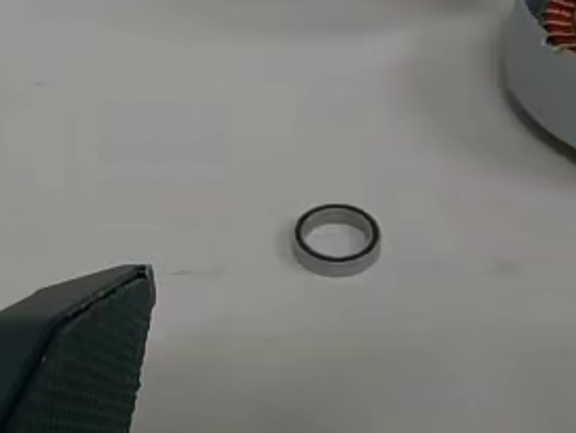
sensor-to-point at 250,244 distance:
7.3 inches
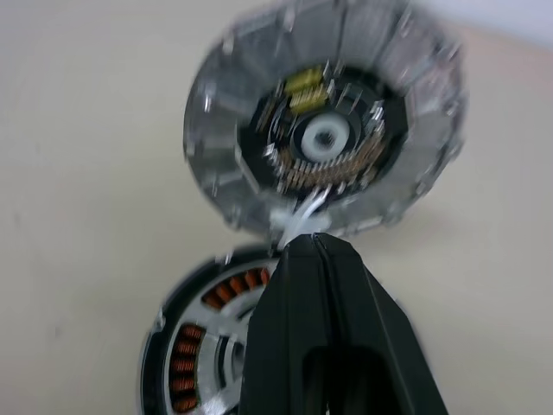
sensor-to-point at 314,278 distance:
2.8 inches
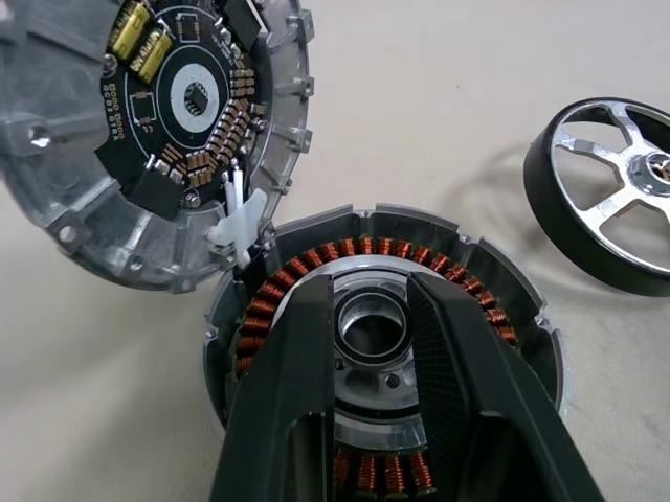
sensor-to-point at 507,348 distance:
2.7 inches
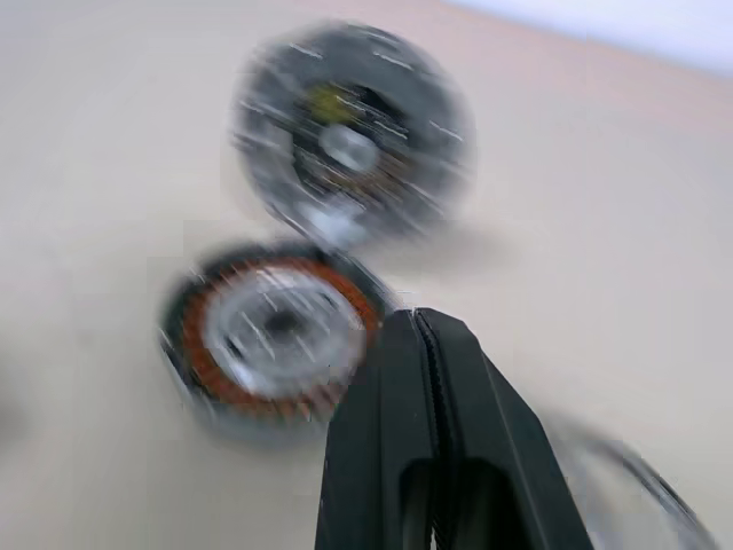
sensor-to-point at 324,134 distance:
7.3 inches
